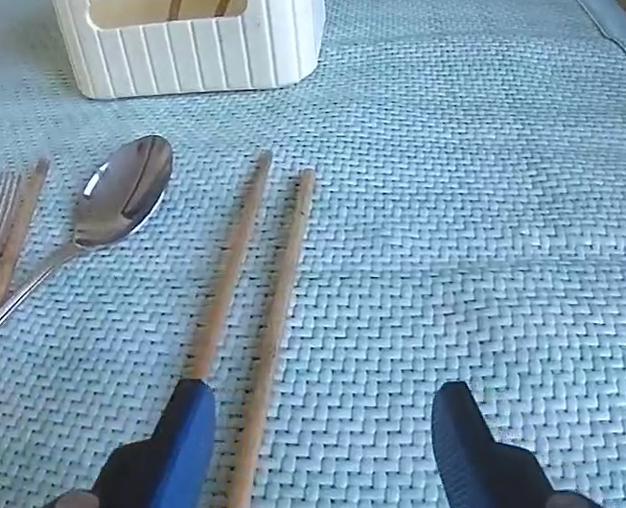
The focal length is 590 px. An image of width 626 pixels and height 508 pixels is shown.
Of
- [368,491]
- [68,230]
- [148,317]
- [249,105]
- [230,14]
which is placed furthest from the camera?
[249,105]

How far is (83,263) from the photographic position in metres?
0.244

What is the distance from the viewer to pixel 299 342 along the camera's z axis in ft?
0.672

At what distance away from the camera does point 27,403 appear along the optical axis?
0.631ft

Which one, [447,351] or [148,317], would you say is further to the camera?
[148,317]

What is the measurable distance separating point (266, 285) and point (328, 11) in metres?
0.279

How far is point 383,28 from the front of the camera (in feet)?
1.294

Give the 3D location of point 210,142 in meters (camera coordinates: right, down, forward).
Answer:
(-0.052, -0.057, 0.294)

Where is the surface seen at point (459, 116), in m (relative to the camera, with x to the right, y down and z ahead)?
(0.079, -0.074, 0.305)

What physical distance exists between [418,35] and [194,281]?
9.63 inches

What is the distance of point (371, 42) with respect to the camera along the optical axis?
36.5 centimetres

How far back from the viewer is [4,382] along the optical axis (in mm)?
198

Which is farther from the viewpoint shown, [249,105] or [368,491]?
[249,105]

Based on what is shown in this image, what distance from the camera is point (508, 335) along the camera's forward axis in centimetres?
19.7

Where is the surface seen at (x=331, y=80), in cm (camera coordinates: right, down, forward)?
(1.1, -10.4, 34.1)

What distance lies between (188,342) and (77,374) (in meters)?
0.044

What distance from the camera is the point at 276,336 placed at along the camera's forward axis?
0.668ft

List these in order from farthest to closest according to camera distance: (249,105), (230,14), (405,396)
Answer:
(249,105) > (230,14) > (405,396)

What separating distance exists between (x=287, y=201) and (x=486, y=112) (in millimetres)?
128

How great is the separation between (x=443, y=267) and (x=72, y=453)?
0.153 m

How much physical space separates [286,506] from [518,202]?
0.165 m

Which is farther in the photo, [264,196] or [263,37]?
[263,37]

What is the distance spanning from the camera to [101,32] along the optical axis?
31.3cm
